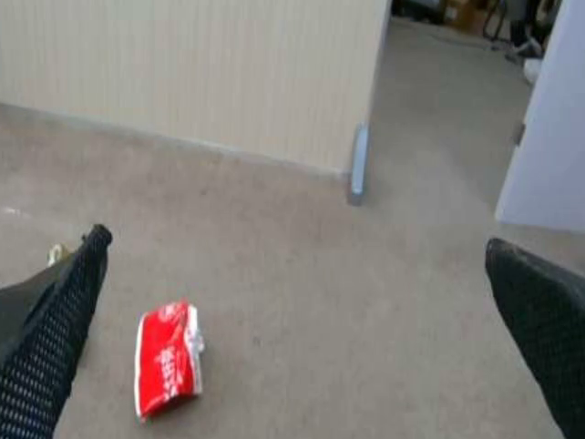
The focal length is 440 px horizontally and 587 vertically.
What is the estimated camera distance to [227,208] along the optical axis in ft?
3.291

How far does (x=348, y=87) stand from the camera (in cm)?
118.0

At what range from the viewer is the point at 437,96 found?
82.23 inches

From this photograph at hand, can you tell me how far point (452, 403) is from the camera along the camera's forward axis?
2.224 feet

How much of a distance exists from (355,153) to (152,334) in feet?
2.312

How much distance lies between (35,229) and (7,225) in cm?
5.5

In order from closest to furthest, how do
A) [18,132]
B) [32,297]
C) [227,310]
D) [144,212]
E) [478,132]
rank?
1. [32,297]
2. [227,310]
3. [144,212]
4. [18,132]
5. [478,132]

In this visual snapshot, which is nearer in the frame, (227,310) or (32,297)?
(32,297)

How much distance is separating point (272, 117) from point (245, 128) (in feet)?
0.255

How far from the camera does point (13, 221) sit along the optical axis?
2.716 ft

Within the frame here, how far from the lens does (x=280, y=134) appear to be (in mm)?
1221

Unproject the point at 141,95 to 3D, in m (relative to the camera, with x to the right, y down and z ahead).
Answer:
(-0.405, -0.250, 1.193)

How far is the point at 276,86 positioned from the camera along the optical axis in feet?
3.875

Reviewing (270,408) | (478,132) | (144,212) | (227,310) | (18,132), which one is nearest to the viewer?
(270,408)

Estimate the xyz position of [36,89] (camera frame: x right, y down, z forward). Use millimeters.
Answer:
(-697, -266, 1190)

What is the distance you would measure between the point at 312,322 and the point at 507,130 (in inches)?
56.97

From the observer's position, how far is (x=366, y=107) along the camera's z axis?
1.195 meters

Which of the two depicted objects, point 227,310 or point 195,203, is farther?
point 195,203

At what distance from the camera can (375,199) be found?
117.0cm

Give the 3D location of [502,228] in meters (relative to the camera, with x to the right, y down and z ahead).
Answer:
(0.540, 0.019, 1.181)

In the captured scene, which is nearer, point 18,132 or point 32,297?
point 32,297

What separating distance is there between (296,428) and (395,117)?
1306 millimetres

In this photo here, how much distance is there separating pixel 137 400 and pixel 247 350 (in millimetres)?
188
